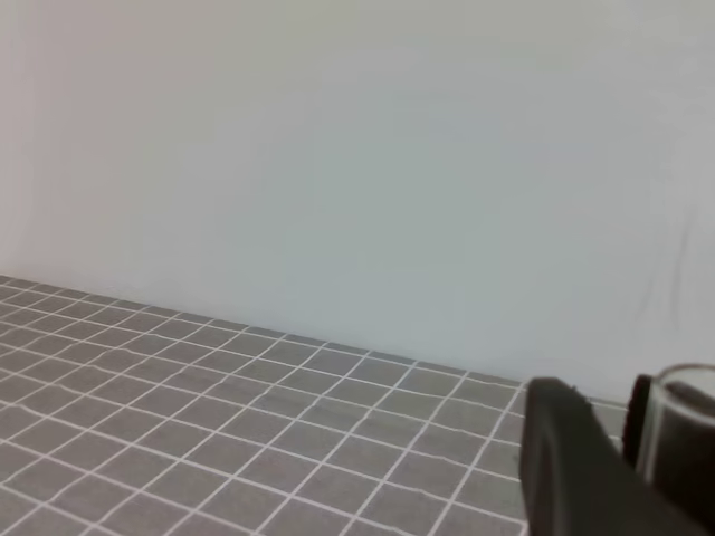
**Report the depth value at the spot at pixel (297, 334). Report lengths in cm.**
Approximately 69.0 cm.

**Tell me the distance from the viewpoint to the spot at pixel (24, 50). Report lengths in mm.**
The camera is 749 mm from the spot at pixel (24, 50).

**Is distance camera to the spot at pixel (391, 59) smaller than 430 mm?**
no

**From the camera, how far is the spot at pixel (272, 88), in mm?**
604 mm from the camera.

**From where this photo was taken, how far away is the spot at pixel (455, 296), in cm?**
58.5 cm.

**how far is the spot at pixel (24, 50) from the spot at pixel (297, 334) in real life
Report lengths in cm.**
It's about 43.5 cm.

